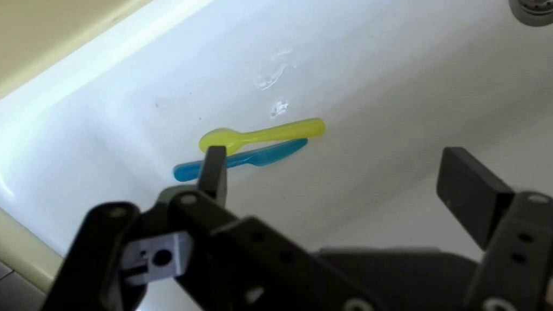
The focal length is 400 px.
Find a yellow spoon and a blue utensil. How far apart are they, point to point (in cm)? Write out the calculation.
Yellow spoon: at (309, 128), depth ≈ 50.1 cm
Blue utensil: at (268, 155), depth ≈ 50.6 cm
Difference across the image ≈ 6.2 cm
Depth difference = 50.6 - 50.1 = 0.5 cm
Total distance = √(difference across the image² + depth difference²) = √(6.2² + 0.5²) = 6.2 cm
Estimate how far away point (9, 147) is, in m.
0.294
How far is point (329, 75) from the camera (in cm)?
47.6
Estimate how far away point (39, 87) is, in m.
0.259
